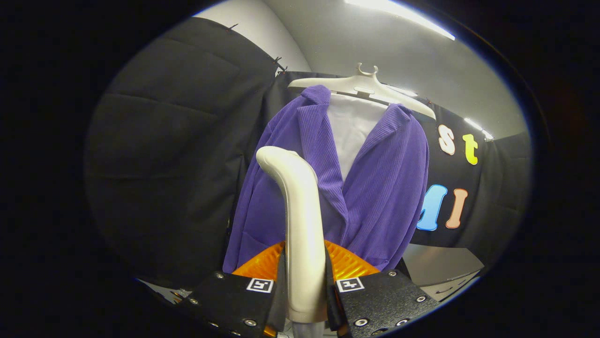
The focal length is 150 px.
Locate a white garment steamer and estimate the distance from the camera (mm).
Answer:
(300, 220), 116 mm

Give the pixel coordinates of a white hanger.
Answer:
(363,87)

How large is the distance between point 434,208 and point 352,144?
30.30 inches

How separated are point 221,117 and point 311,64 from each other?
2764 millimetres

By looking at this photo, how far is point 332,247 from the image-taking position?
117 mm

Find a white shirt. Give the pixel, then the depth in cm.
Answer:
(351,131), 27.5 cm

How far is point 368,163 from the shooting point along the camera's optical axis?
244 millimetres

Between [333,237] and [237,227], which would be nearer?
[333,237]

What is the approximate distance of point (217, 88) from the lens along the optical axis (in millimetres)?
618

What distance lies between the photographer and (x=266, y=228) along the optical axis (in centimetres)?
26.8

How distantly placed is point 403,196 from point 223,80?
101.4 centimetres

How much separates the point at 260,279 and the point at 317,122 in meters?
0.252

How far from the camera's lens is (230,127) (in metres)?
0.765

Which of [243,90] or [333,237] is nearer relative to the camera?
[333,237]

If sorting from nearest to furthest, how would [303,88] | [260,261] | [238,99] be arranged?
[260,261]
[303,88]
[238,99]

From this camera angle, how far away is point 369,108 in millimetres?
266

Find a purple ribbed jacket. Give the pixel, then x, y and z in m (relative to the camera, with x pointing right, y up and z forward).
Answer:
(380, 187), at (0.126, -0.024, 0.234)

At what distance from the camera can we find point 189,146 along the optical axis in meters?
0.561

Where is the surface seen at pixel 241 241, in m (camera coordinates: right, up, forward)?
(-0.134, -0.162, 0.277)

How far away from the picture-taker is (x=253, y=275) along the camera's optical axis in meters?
0.072

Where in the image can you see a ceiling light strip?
(403, 12)

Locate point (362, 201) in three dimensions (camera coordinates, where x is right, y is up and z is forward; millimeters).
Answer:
(96, -51, 242)
